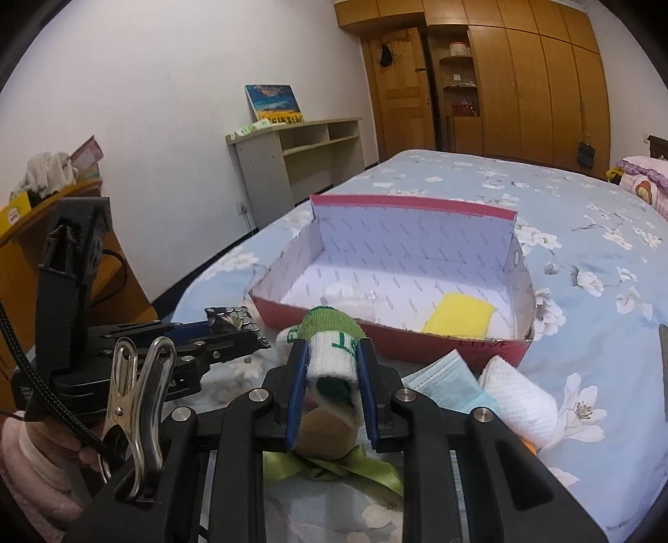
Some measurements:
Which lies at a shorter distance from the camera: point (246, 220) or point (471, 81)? point (246, 220)
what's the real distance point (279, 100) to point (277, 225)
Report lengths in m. about 1.64 m
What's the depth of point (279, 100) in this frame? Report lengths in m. about 1.56 m
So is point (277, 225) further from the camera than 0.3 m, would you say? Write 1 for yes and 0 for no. 1
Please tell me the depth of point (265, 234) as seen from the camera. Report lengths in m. about 0.49 m
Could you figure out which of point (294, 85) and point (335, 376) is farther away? point (294, 85)
